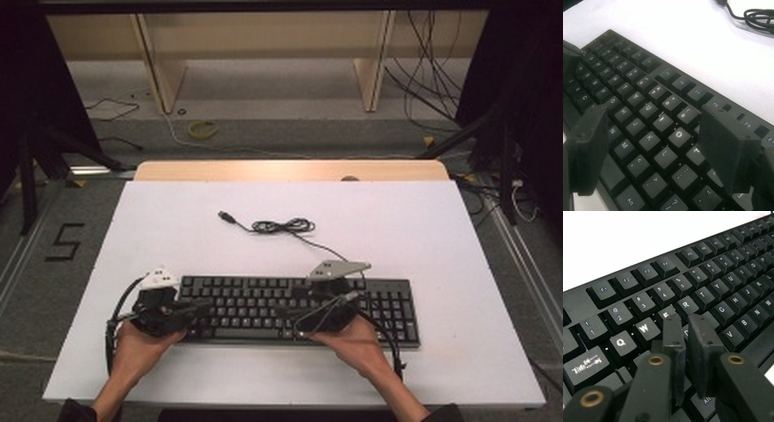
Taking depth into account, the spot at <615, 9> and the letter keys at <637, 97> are 24.4 centimetres apart.
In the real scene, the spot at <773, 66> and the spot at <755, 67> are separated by 1.7 centimetres, point to point.
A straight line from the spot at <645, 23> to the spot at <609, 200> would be 25.8 centimetres long.
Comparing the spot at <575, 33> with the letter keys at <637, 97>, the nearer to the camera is the letter keys at <637, 97>.
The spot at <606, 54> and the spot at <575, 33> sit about 13.3 centimetres from each other.
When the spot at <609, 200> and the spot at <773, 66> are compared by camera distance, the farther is the spot at <773, 66>.
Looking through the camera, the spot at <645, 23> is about 29.7 centimetres away.
